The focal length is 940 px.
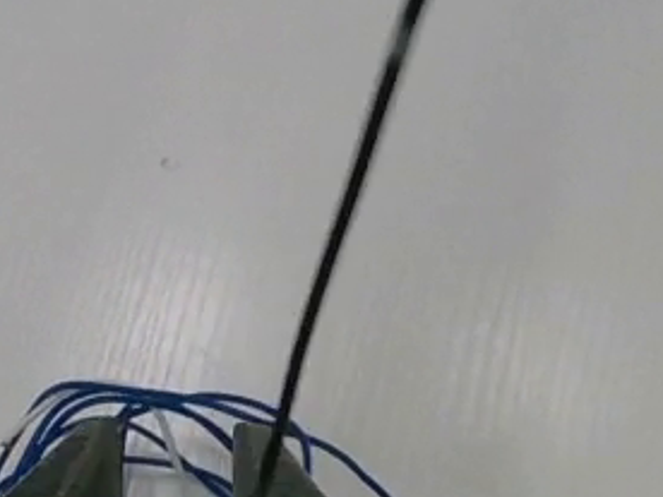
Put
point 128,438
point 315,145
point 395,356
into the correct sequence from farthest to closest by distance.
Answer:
point 315,145 > point 395,356 > point 128,438

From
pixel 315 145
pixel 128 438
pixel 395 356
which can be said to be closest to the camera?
pixel 128 438

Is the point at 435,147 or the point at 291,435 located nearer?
the point at 291,435

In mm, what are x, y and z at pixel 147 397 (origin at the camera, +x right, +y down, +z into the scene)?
(-52, 42, 258)

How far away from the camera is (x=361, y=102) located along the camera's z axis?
12.28 inches

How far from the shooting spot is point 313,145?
0.992 feet

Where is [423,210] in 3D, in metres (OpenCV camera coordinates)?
(0.028, -0.011, 0.297)

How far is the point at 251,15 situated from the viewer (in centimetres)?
32.2

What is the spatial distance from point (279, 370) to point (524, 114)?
0.12 m

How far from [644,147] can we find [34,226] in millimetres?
194

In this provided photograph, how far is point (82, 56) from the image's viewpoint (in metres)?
0.31

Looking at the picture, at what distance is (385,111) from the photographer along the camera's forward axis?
1.014 ft

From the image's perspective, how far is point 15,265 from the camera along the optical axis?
271mm

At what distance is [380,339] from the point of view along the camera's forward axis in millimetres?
276

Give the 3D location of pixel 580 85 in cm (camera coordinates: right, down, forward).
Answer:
(8.0, -5.3, 32.6)

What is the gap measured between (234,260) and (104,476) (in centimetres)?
15.5

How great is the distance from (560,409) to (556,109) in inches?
4.01

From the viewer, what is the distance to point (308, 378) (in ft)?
0.88

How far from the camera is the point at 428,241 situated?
29.3 centimetres

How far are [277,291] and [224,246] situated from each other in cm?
2.1

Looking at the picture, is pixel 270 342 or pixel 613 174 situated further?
pixel 613 174

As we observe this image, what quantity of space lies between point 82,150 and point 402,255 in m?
0.10

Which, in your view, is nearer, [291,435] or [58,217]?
[291,435]
